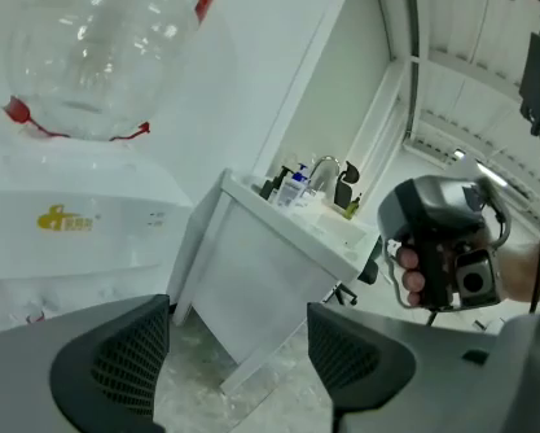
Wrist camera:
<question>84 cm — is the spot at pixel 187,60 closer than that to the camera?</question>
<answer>Yes</answer>
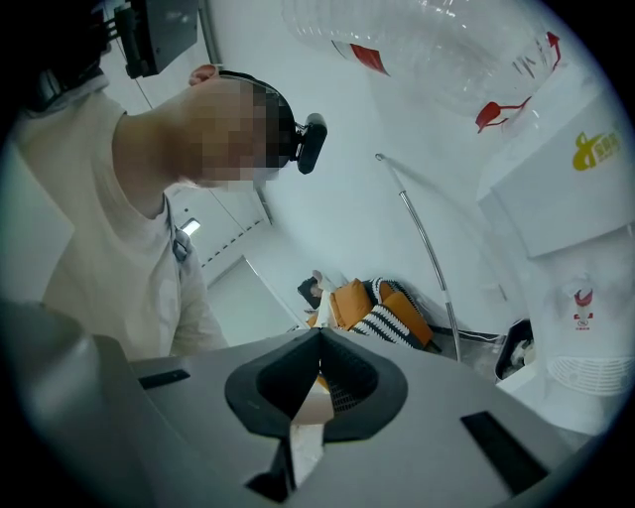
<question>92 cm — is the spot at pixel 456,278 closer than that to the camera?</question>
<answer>Yes</answer>
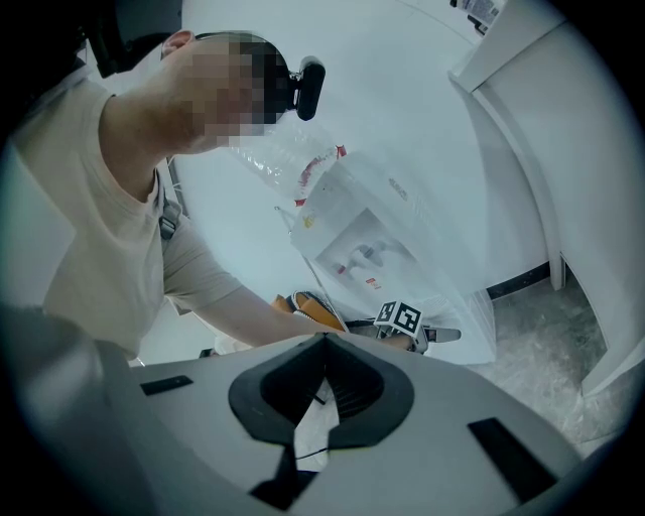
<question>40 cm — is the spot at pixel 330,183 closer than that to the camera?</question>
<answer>Yes</answer>
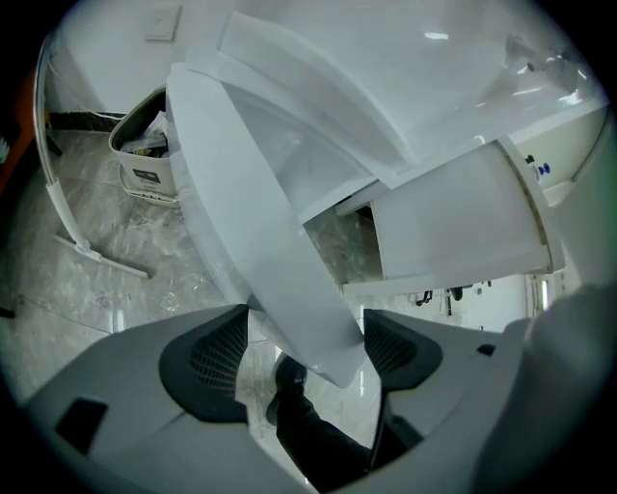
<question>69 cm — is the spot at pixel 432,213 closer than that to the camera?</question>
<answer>Yes</answer>
